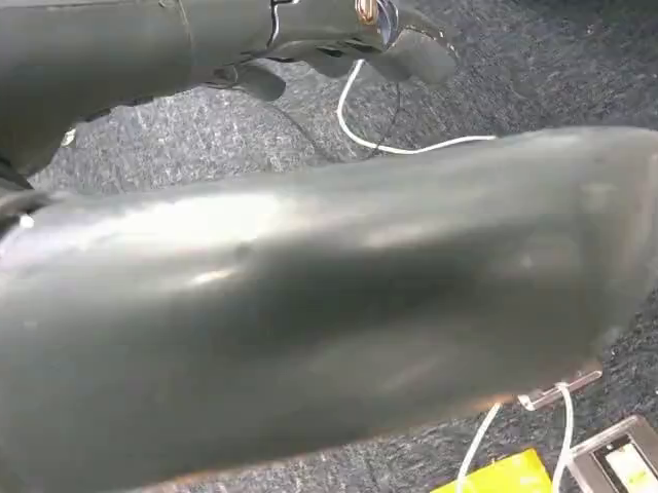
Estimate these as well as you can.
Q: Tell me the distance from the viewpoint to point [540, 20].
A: 32.1 inches
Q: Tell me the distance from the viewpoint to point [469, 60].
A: 32.3 inches
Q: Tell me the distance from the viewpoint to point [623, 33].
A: 29.7 inches
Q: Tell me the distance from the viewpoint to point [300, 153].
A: 33.9 inches
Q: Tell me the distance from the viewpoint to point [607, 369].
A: 21.8 inches
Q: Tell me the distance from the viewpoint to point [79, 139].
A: 41.4 inches
